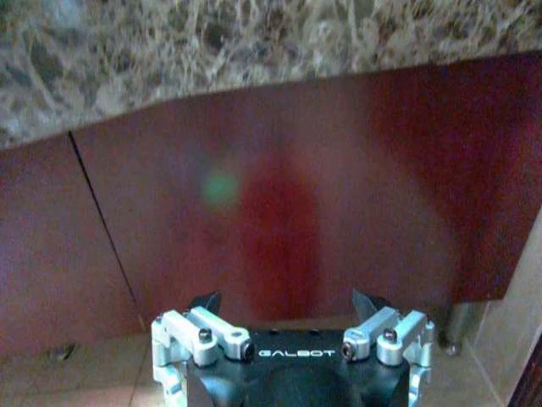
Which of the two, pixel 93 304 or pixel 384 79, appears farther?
pixel 93 304

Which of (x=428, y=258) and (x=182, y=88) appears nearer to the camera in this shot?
(x=182, y=88)

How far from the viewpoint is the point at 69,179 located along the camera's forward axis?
45.9 cm

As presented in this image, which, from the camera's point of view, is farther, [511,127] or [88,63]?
[511,127]

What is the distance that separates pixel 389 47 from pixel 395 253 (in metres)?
0.303

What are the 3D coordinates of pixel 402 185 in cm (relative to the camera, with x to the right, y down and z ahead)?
(22.3, -3.0, 47.1)

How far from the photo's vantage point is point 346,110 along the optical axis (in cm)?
41.9

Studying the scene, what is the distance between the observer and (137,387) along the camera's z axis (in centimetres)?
75.0

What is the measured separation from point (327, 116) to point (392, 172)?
0.138 m

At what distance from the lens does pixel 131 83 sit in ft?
1.079

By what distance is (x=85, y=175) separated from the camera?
45.7 centimetres

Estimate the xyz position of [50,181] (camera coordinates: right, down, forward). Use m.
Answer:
(-0.374, -0.034, 0.460)

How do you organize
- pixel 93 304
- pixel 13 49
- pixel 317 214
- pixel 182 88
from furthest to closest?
pixel 93 304 > pixel 317 214 > pixel 182 88 > pixel 13 49

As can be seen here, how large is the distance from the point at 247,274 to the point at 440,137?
0.383 m

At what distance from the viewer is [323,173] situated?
1.513ft

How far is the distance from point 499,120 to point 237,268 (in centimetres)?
47.8

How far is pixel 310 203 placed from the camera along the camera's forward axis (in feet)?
1.584

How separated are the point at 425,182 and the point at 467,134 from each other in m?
0.082

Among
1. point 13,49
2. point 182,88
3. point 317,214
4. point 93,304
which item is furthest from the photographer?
point 93,304

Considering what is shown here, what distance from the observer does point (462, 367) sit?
69.0 centimetres

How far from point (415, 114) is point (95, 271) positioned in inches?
24.14

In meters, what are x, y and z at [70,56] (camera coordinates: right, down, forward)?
(-0.215, -0.121, 0.291)

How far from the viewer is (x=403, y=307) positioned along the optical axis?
1.935ft
